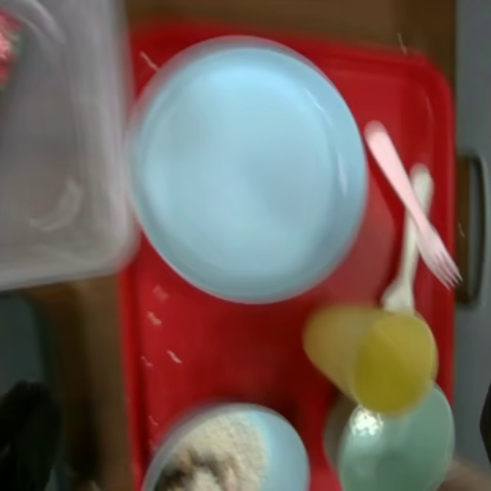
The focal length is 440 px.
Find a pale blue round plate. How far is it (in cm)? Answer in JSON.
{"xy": [250, 164], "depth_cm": 33.6}
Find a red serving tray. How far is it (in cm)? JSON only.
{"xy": [210, 348], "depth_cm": 33.6}
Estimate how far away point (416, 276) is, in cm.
41.0
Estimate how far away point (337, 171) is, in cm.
36.2
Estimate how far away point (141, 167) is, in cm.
29.3
